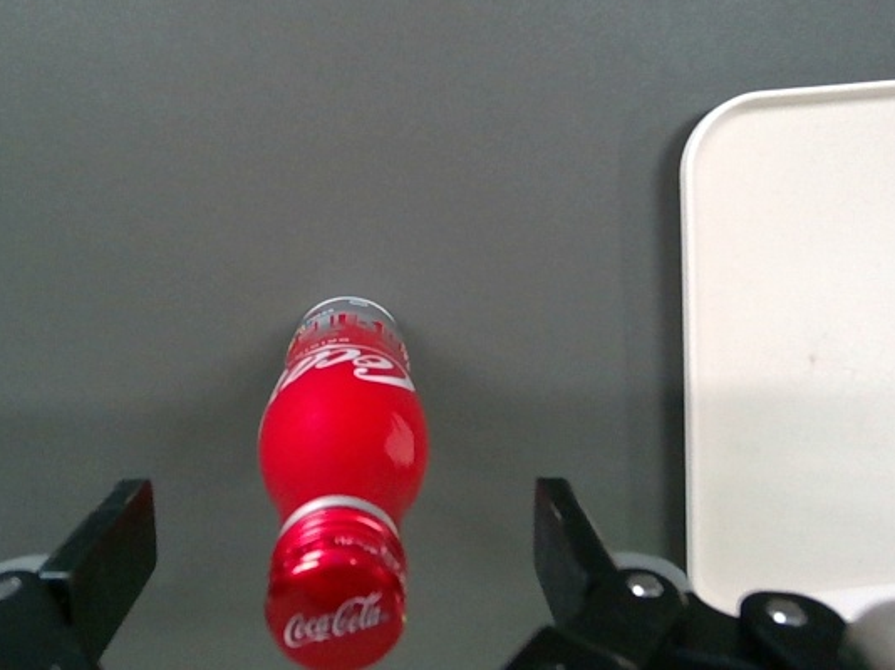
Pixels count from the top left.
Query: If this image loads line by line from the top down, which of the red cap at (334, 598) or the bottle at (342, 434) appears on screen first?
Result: the bottle
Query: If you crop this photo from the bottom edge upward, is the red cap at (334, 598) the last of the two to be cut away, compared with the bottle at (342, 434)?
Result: no
